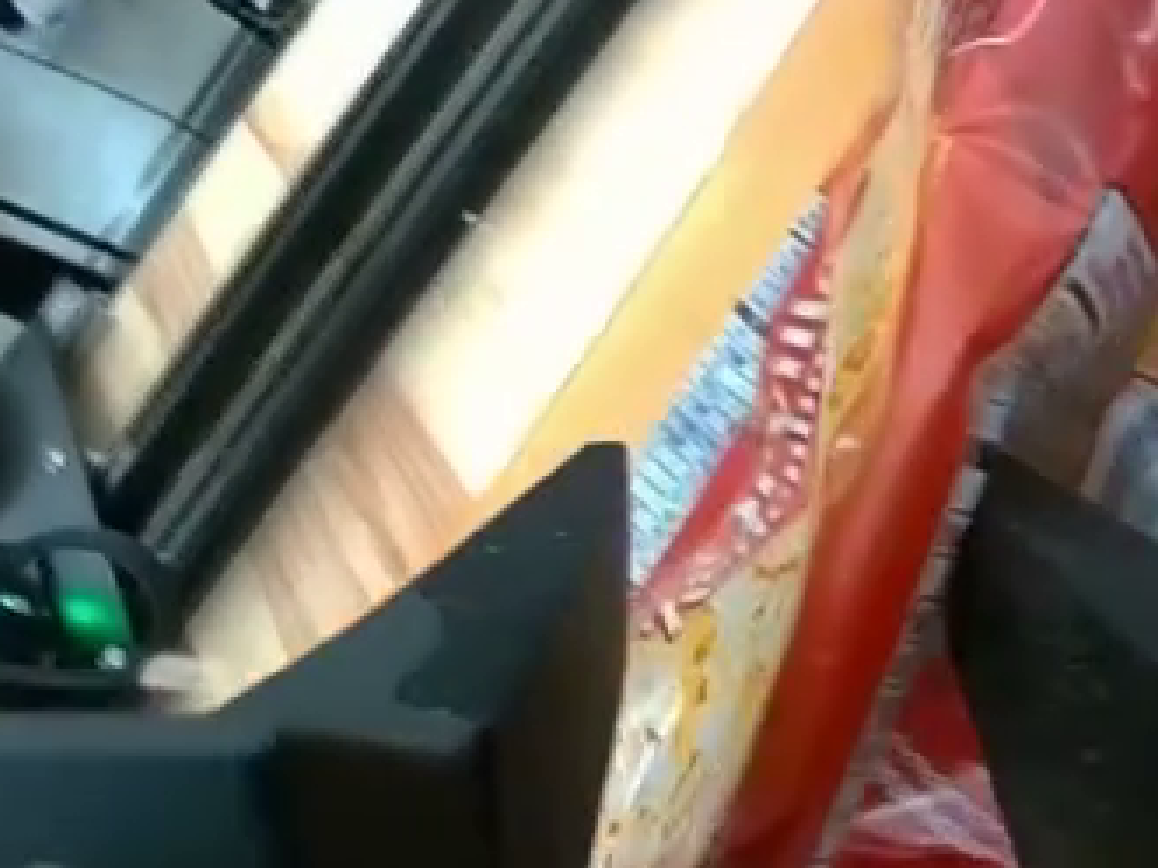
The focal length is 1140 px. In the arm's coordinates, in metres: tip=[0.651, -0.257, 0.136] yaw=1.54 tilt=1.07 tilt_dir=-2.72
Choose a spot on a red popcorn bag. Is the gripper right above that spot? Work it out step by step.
Red popcorn bag: pixel (967, 264)
Where the gripper would land: (1139, 678)
Error right in the image: about 0.026 m (as if seen from straight overhead; perspective puts the point's pixel left of the landing spot)
Error up in the image: about 0.010 m
Image right, in the arm's axes = (cos(yaw), sin(yaw)) = (cos(1.54), sin(1.54)) = (0.031, 1.000)
Image up, in the arm's axes = (-sin(yaw), cos(yaw)) = (-1.000, 0.031)
Move = error right * image right + error up * image up = 0.026 * (0.031, 1.000) + 0.010 * (-1.000, 0.031) = (-0.009, 0.026) m
Target = tip + move = (0.651, -0.257) + (-0.009, 0.026) = (0.642, -0.231) m
Length of the move = sqrt((-0.009)^2 + 0.026^2) = 0.028 m
Lined up (within 0.02 m)? 0.028 >= 0.02, so no
